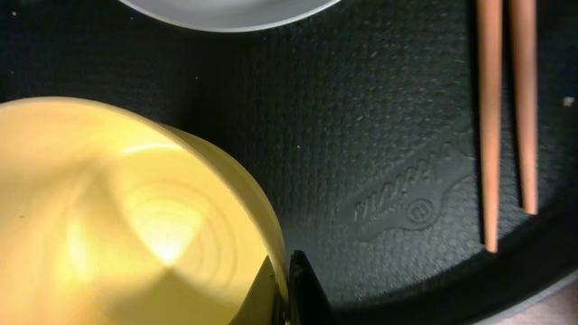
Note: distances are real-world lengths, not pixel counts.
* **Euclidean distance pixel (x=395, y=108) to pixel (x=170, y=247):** 13 cm
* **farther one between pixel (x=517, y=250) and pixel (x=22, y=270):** Pixel (x=517, y=250)
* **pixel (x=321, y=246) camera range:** 17 cm
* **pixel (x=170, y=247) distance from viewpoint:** 14 cm
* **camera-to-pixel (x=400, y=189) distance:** 15 cm
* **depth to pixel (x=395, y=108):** 14 cm
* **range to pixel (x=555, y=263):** 15 cm
